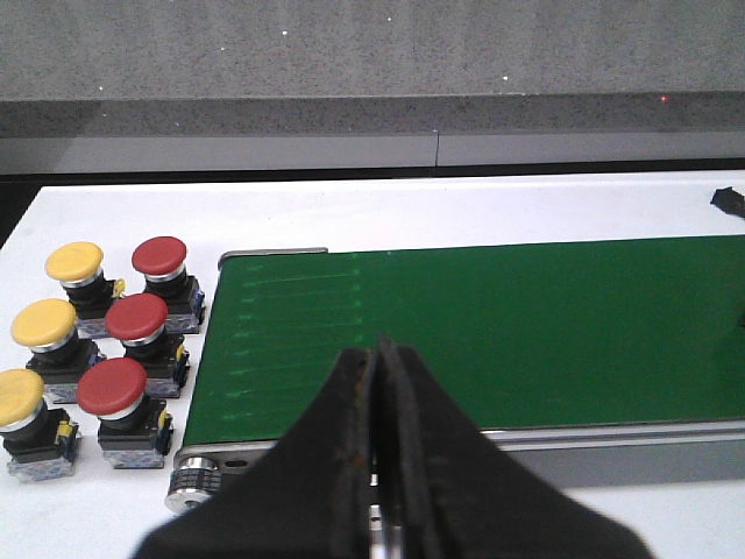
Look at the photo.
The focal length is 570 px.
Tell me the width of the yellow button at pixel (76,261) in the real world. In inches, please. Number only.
1.4

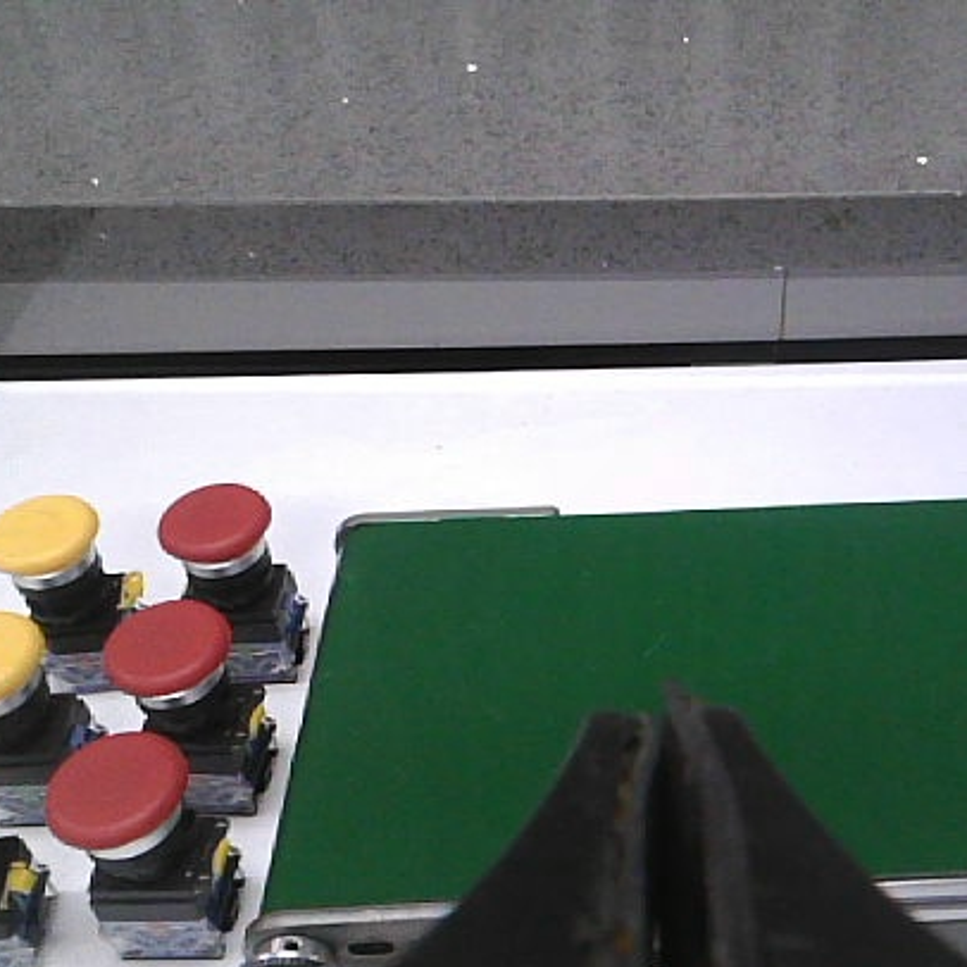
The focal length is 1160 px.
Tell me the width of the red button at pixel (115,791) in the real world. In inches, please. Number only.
1.5

